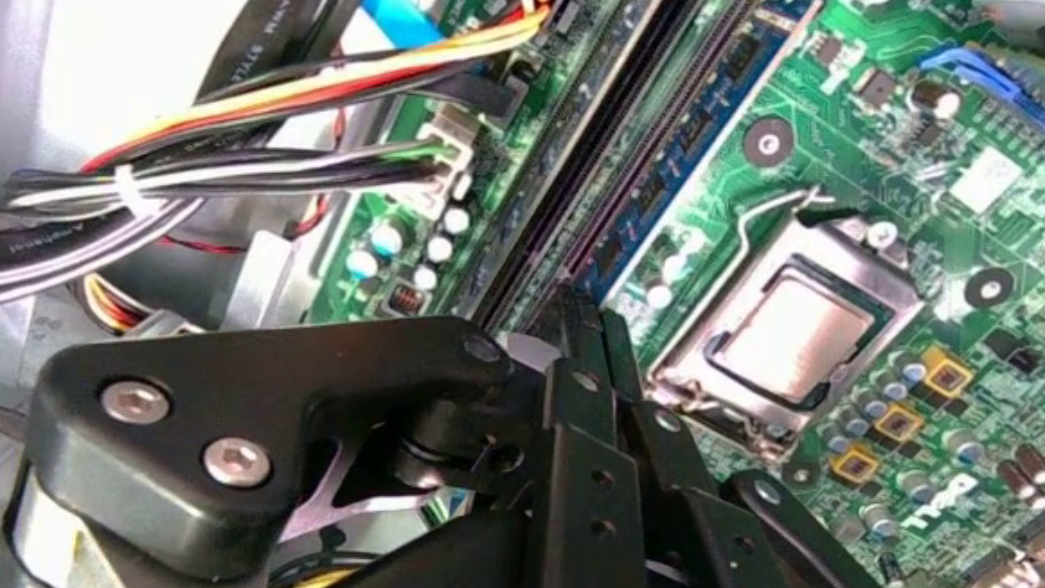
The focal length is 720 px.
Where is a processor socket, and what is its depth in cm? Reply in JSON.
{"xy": [774, 346], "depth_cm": 19.3}
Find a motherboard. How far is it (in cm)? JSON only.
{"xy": [822, 180], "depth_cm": 17.4}
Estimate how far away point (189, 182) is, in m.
0.12
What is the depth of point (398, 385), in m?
0.10
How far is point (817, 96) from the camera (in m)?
0.16
